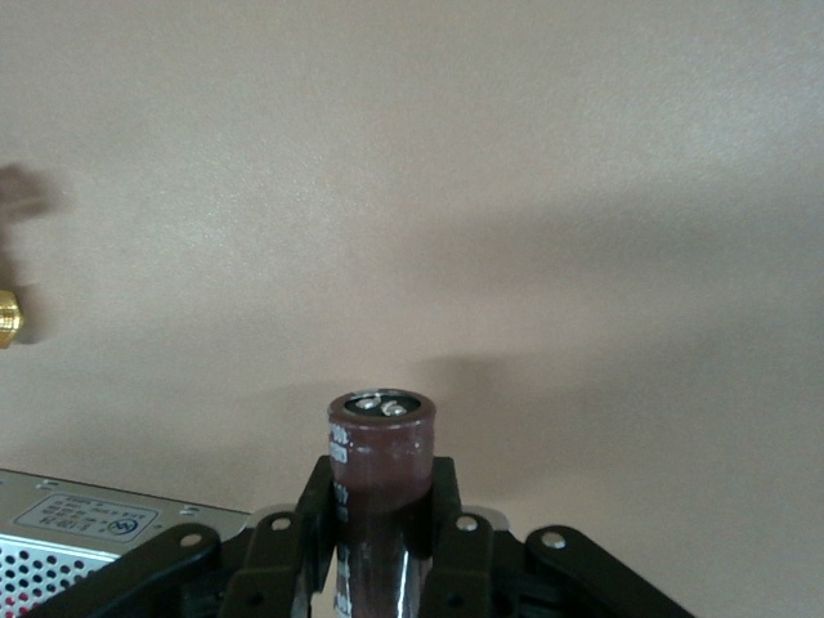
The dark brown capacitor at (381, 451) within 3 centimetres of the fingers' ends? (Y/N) N
